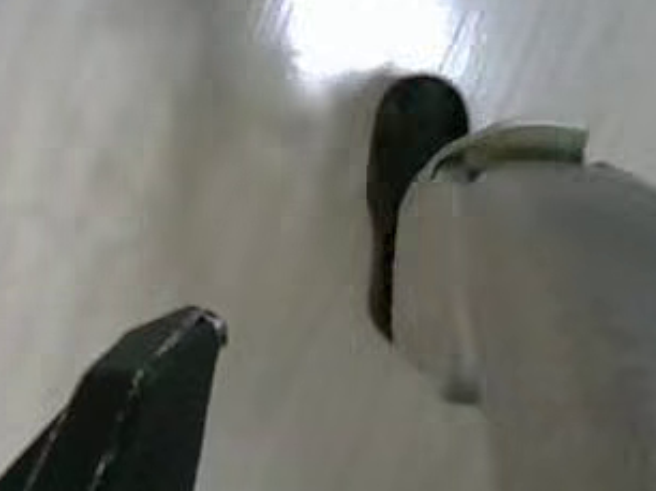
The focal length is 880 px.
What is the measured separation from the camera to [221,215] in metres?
0.623

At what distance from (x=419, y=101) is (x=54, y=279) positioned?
0.925 ft

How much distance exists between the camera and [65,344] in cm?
63.9

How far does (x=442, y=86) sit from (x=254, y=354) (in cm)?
23.4

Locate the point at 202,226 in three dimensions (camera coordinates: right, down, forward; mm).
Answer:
(-87, -14, 625)

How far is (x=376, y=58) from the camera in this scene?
59.9 cm

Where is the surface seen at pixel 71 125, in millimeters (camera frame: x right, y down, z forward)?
(-174, -82, 617)

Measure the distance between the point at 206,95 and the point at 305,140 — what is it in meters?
0.074

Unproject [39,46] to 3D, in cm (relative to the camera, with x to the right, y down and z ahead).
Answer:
(-19.2, -13.4, 60.8)

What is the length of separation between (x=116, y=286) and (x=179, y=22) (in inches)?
7.39

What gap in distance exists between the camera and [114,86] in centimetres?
61.0

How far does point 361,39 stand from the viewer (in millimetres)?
597

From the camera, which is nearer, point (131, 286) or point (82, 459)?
point (82, 459)

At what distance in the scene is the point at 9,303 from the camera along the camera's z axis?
633 millimetres

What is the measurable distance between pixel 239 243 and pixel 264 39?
0.466ft

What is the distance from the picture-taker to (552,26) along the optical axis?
587 millimetres

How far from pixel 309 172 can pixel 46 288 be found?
201 millimetres

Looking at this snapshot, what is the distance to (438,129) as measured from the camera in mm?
594

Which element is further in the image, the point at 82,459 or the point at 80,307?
the point at 80,307

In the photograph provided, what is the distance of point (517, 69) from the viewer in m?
0.593

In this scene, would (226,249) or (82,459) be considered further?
(226,249)
